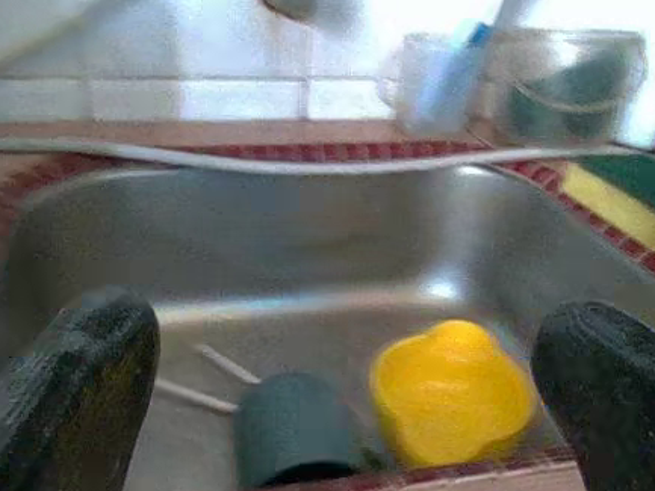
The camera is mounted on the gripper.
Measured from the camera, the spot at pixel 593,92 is 491 mm away.
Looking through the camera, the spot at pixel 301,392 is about 384 mm away.
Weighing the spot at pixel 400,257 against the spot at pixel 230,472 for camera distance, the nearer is the spot at pixel 230,472.
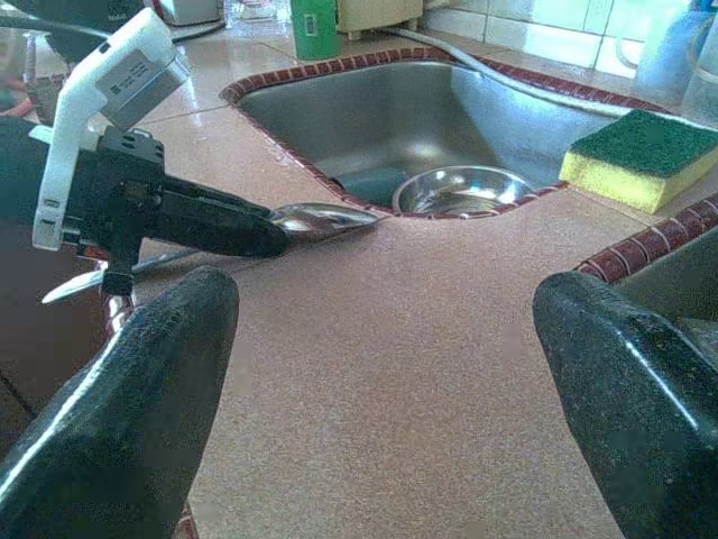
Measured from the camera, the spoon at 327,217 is 278 mm away.
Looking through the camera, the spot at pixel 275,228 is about 259 mm away.
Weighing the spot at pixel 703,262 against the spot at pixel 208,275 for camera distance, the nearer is the spot at pixel 208,275.
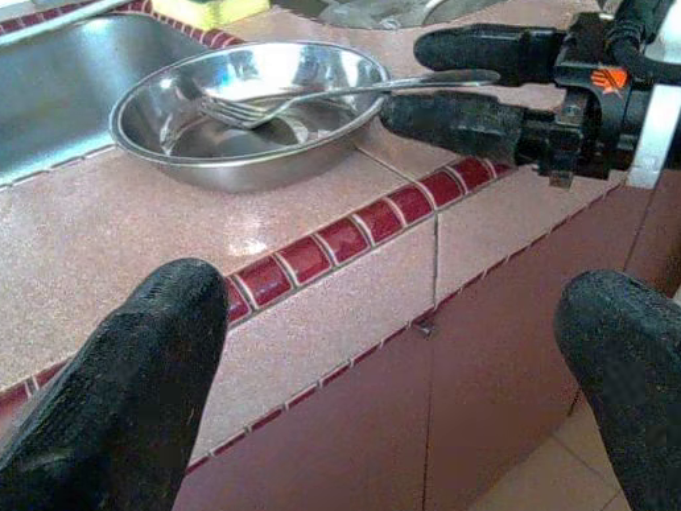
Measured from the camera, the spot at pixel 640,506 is 73 mm away.
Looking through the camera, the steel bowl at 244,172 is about 240 mm away.
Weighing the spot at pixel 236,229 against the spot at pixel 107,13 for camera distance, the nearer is the spot at pixel 236,229.
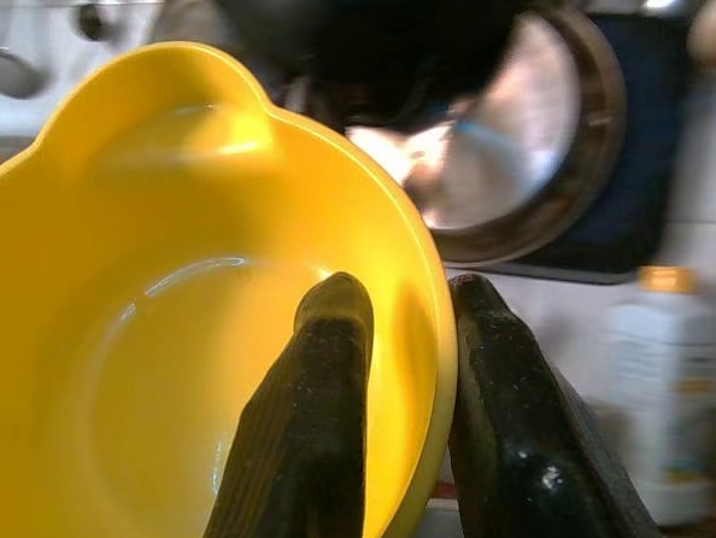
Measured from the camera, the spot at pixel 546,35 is 409 mm away.
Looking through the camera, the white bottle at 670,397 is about 407 mm away.
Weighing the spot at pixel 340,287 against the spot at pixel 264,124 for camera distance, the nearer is the spot at pixel 340,287.
